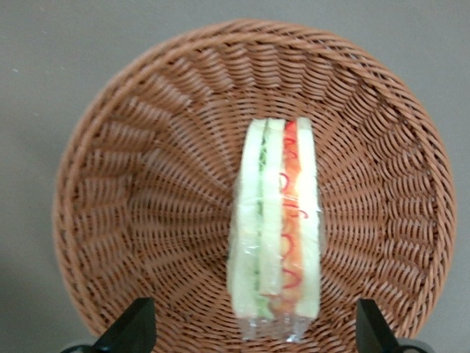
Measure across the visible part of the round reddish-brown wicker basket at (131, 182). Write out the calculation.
Physical span ≈ 28.8 cm
Edges: (54, 210), (455, 210)
Span in the image = 455 - 54 = 401 px
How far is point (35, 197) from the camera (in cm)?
28.6
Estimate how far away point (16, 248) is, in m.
0.29
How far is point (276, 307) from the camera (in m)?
0.18
